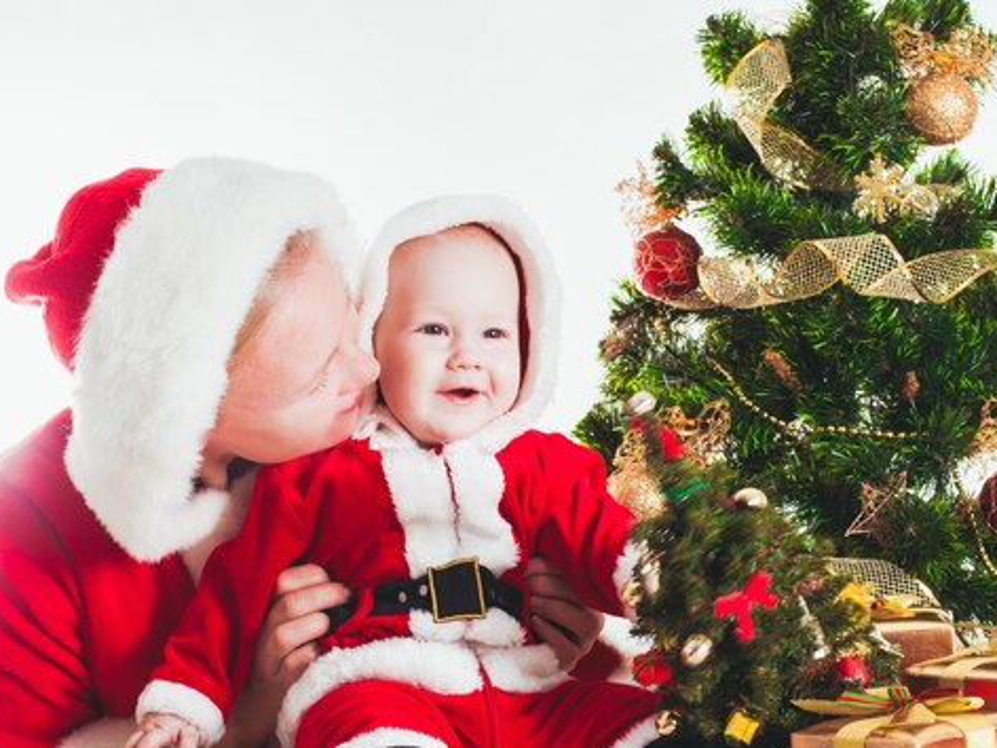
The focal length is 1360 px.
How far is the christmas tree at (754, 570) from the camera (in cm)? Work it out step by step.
Endpoints: (629, 403), (894, 684)
Physical size ≈ 32.5 cm
Size in the image = √((894 - 629)² + (684 - 403)²) = 386 px
Depth = focal length × physical size / size in the image = 1360 × 32.5 / 386 = 114.5 cm
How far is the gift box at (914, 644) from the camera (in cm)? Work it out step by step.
Endpoints: (875, 624), (962, 648)
Physical size ≈ 8.7 cm
Size in the image = √((962 - 875)² + (648 - 624)²) = 90 px
Depth = focal length × physical size / size in the image = 1360 × 8.7 / 90 = 131.5 cm
